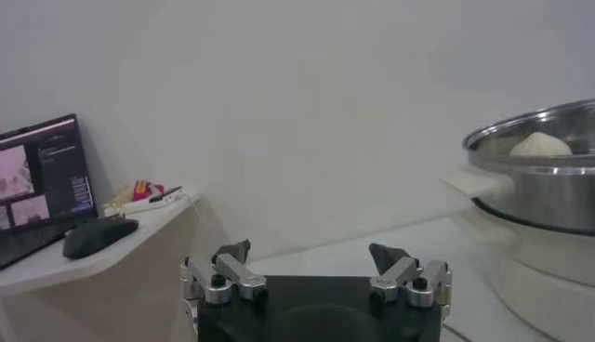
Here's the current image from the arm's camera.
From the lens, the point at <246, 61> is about 66.3 cm away.
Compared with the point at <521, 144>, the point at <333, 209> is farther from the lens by 26.4 cm.
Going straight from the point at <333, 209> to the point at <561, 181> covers 47.2 cm.
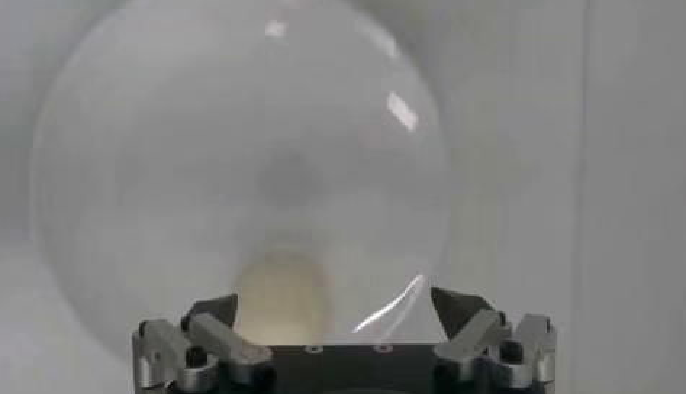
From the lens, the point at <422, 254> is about 41.5 cm away.
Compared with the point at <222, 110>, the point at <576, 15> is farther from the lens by 13.9 cm.
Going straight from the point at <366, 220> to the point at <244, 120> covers 13.0 cm.
